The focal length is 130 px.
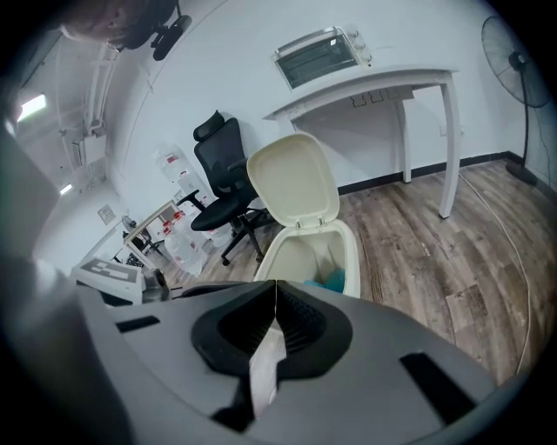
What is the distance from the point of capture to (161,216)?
1.97m

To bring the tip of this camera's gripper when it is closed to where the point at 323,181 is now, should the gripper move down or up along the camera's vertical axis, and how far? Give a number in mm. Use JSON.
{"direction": "up", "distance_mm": 138}

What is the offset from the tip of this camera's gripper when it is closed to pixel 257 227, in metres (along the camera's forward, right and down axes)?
(1.029, -0.173, 0.017)

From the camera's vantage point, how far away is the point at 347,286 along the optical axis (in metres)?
0.19

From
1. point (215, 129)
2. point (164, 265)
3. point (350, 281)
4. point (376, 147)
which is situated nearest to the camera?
point (350, 281)

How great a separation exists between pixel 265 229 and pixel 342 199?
75.2 centimetres

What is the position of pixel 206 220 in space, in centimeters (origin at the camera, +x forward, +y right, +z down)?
(80.8, -46.9, 0.7)

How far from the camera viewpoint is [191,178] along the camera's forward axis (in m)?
1.34

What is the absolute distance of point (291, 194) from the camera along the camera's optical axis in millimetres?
329

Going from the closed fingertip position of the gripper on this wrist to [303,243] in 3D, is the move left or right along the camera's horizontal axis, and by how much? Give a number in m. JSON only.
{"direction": "right", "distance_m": 0.092}

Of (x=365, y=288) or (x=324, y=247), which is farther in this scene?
(x=365, y=288)

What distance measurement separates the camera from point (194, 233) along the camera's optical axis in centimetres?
153.0

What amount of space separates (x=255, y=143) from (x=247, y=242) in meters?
0.90

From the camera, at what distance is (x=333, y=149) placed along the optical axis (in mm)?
924

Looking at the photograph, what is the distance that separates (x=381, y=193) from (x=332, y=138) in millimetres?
584

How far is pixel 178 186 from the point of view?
122.2cm

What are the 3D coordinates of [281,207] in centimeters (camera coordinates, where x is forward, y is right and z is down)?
(36.4, 1.1, -3.3)

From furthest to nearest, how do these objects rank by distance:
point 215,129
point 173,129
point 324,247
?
point 173,129, point 215,129, point 324,247

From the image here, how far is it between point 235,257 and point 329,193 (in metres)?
1.02

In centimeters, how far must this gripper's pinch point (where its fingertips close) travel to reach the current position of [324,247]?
35.2

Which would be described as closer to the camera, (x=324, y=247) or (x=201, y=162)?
(x=324, y=247)

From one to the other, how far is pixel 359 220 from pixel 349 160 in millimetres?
507

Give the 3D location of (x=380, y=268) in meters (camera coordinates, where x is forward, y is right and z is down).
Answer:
(0.510, 0.489, 0.233)

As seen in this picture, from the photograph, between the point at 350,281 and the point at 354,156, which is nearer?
the point at 350,281

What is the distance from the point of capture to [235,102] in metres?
0.85

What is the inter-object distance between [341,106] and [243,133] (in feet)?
2.69

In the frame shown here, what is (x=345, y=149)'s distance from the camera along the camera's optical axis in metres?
0.90
